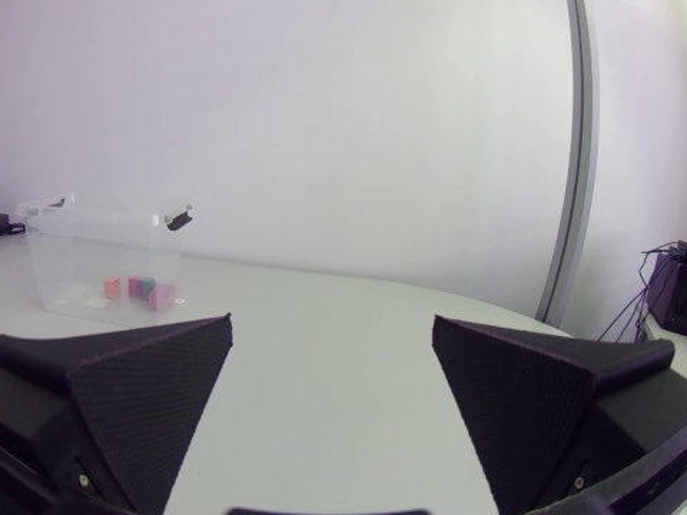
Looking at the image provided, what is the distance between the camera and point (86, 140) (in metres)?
0.681

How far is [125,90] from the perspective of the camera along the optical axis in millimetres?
657

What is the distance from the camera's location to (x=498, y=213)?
816 millimetres

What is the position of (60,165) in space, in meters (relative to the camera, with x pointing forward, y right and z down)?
(0.688, -0.870, -0.271)

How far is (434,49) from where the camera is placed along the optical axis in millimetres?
691

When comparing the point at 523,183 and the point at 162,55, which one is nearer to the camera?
the point at 162,55

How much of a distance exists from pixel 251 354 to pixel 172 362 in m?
0.380

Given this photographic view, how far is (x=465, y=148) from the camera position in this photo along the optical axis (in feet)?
2.507

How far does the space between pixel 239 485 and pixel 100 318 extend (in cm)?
36.4

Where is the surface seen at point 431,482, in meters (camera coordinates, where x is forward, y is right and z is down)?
(0.242, 0.082, 0.210)

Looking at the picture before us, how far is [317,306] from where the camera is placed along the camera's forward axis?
23.76 inches

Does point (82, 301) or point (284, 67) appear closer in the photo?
point (82, 301)

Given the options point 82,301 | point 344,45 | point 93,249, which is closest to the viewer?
point 93,249

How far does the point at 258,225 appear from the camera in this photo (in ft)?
2.571

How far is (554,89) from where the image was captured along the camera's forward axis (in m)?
0.727

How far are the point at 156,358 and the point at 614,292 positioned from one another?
142.5 centimetres

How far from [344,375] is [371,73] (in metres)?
0.675

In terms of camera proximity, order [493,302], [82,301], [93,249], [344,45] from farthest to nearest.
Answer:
[493,302] → [344,45] → [82,301] → [93,249]

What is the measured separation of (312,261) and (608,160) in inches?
41.51

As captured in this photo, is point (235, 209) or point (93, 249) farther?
point (235, 209)

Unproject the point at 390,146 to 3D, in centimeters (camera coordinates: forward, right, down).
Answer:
(75.4, 11.4, -26.9)

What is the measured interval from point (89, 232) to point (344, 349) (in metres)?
0.403

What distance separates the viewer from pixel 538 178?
2.612 ft
